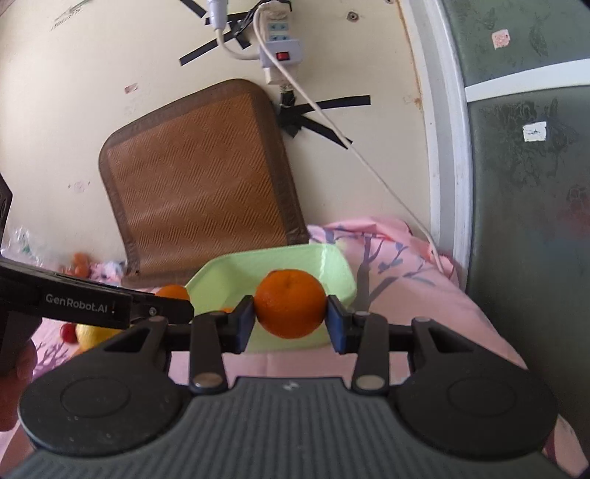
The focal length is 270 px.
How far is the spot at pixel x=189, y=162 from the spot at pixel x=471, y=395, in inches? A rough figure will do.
20 inches
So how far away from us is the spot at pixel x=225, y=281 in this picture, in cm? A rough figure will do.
36 centimeters
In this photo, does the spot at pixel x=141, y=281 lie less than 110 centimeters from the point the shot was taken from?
Yes
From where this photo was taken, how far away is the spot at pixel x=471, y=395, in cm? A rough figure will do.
4 centimeters
